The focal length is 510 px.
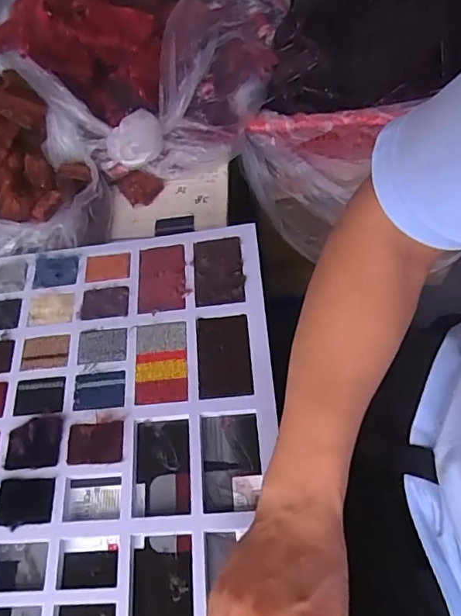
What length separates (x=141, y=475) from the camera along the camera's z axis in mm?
489

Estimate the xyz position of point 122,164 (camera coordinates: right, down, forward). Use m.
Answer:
(-0.149, -0.196, 0.685)

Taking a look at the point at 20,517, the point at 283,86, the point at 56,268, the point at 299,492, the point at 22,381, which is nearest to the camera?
the point at 299,492

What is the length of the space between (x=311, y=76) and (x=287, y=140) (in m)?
0.108

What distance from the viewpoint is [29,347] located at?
555 millimetres

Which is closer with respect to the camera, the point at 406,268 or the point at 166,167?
the point at 406,268

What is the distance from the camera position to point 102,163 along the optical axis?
68.8 cm

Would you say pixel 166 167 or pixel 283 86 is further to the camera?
pixel 283 86

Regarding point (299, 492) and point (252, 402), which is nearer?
point (299, 492)

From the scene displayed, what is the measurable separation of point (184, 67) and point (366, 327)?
19.20 inches

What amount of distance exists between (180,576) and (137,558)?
4.2 cm

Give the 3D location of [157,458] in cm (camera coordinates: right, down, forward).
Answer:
(-7.1, 14.5, 49.4)

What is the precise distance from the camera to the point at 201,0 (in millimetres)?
728

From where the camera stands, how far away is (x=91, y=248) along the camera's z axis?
61.3 cm

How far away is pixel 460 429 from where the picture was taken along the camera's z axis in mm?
393

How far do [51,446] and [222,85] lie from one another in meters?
0.558

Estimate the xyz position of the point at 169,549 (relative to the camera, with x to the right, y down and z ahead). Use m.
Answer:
(-0.055, 0.212, 0.453)

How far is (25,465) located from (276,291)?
0.743 metres

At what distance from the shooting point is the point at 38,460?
0.490 metres

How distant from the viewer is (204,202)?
2.296 feet

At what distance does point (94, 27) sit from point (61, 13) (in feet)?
0.159

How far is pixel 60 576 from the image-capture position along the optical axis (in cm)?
44.6

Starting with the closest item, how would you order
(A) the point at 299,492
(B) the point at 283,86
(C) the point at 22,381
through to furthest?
(A) the point at 299,492 → (C) the point at 22,381 → (B) the point at 283,86
